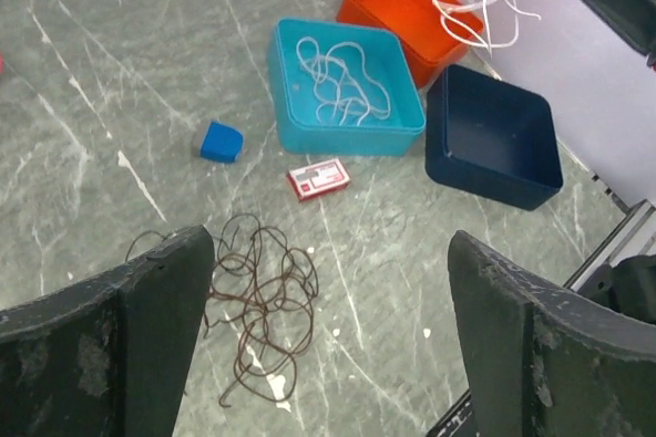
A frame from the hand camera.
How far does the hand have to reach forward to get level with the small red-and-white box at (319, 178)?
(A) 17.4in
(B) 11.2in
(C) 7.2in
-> (B)
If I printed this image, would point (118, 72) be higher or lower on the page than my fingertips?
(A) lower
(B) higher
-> (B)
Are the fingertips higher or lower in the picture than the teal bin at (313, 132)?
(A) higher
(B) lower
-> (B)
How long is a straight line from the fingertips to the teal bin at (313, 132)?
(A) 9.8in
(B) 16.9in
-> (B)
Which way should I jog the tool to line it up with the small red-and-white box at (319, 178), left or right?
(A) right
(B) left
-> (B)
